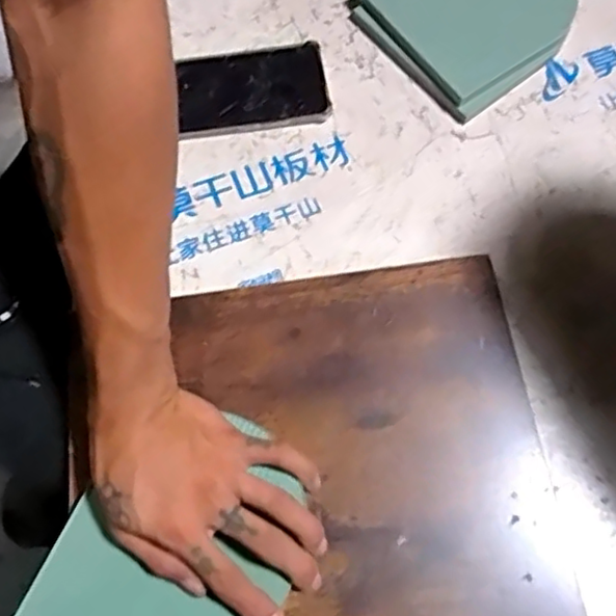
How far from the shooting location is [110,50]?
300mm

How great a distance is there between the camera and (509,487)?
45.4 cm

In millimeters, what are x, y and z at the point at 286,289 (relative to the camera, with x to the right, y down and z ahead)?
(-16, -15, 502)

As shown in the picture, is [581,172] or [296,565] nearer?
[296,565]

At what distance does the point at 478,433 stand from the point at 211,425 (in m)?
0.184

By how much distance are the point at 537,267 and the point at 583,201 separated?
0.075 metres

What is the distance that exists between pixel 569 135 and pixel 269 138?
0.830 ft

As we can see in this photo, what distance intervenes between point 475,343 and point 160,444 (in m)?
0.233

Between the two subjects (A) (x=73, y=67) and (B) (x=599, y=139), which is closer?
(A) (x=73, y=67)

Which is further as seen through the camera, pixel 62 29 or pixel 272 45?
pixel 272 45

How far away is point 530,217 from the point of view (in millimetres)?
518

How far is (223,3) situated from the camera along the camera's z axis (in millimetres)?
593

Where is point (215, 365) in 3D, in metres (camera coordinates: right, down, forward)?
(-0.066, 0.040, 0.484)

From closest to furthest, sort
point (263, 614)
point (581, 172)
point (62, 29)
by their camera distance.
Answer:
point (62, 29) < point (263, 614) < point (581, 172)

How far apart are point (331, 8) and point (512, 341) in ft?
1.112

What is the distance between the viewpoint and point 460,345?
0.485 metres

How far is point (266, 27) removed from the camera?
0.589m

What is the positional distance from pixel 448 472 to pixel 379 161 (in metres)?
0.251

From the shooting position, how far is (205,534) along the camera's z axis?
406 mm

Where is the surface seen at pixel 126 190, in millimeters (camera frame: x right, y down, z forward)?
(-93, -61, 341)

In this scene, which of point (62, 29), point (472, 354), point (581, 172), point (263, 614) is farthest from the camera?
point (581, 172)

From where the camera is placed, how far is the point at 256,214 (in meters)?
0.526

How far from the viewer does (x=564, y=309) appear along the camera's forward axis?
48.5cm
